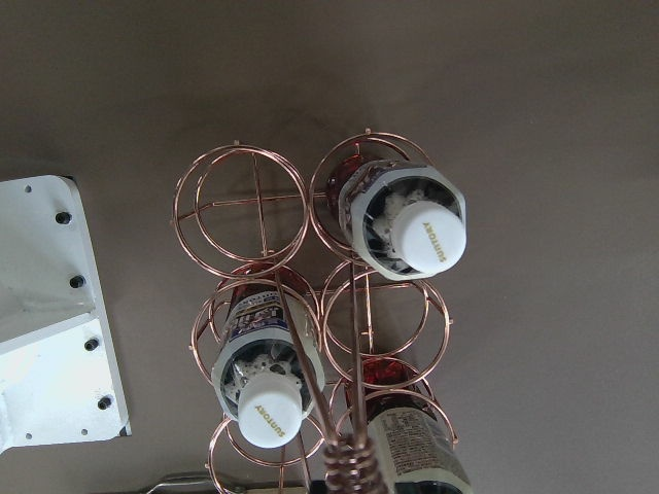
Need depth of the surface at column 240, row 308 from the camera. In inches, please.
The surface at column 240, row 308 sits about 13.9 inches away.
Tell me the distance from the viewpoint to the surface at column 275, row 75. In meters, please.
It's roughly 0.412 meters from the lens.
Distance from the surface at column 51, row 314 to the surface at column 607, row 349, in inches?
Around 20.1 inches, point to point.
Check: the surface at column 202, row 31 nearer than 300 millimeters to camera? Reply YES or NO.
NO
